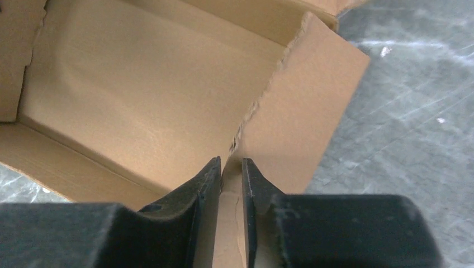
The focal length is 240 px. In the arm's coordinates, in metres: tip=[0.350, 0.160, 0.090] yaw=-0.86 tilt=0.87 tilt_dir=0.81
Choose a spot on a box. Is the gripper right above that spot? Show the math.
Box: pixel (145, 76)
Going straight down, the gripper lands at: (233, 161)
Gap right in the image ≈ -0.096 m
Gap up in the image ≈ 0.072 m
Image right, in the arm's axes = (cos(yaw), sin(yaw)) = (cos(-0.86), sin(-0.86)) = (0.652, -0.758)
Image up, in the arm's axes = (-sin(yaw), cos(yaw)) = (0.758, 0.652)
Move = gap right × image right + gap up × image up = -0.096 × (0.652, -0.758) + 0.072 × (0.758, 0.652) = (-0.008, 0.120) m
Target = tip + move = (0.350, 0.160) + (-0.008, 0.120) = (0.342, 0.280) m
Length of the move = √((-0.008)² + 0.120²) = 0.120 m
Lined up (within 0.02 m)? 0.120 ≥ 0.02, so no
